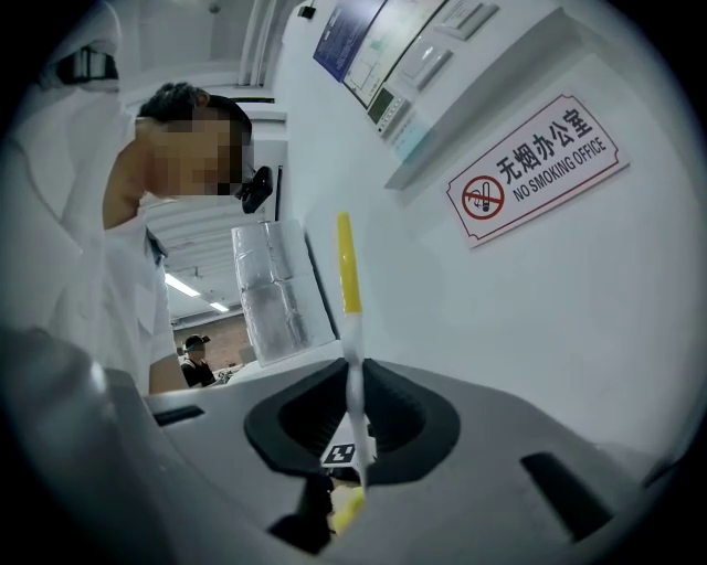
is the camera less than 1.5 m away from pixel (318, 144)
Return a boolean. true
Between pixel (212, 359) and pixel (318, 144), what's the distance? 6.80 m
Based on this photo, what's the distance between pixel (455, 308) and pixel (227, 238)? 2.78 m
